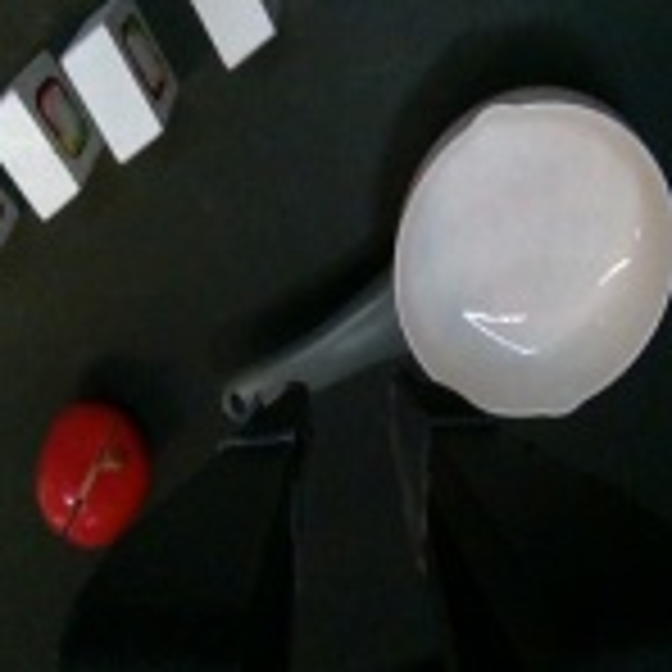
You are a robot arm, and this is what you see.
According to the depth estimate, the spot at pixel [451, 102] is 29.6cm from the camera.
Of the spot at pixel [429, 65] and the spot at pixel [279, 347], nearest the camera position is the spot at pixel [429, 65].
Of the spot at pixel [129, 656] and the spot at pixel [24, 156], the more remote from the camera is the spot at pixel [24, 156].
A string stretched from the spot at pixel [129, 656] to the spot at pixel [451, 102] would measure 25.4cm.
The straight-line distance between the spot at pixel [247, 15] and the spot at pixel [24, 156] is 9.5cm.
